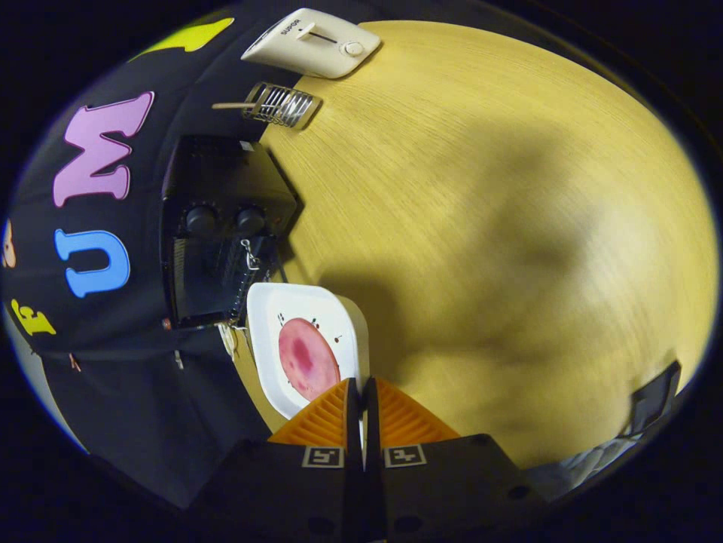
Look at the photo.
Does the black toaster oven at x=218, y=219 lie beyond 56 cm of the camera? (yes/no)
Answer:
no
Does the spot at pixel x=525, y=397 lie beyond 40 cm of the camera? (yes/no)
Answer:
no
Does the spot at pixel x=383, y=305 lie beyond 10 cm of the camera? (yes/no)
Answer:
yes
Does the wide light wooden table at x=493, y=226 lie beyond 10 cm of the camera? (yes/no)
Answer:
yes
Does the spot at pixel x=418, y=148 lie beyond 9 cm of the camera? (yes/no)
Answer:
yes
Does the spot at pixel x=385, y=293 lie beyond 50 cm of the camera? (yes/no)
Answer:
no
